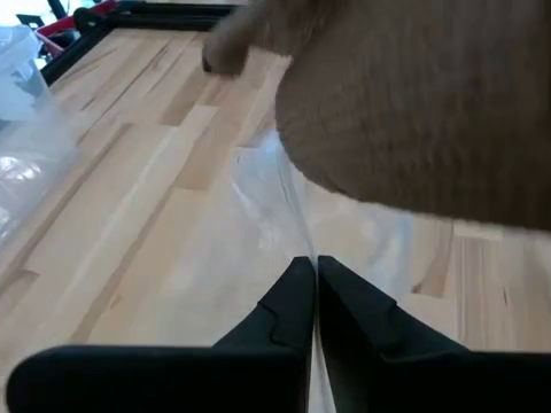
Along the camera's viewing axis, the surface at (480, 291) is 330 mm out.
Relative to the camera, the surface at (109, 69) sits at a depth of 633 mm.
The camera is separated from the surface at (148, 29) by 726 mm.
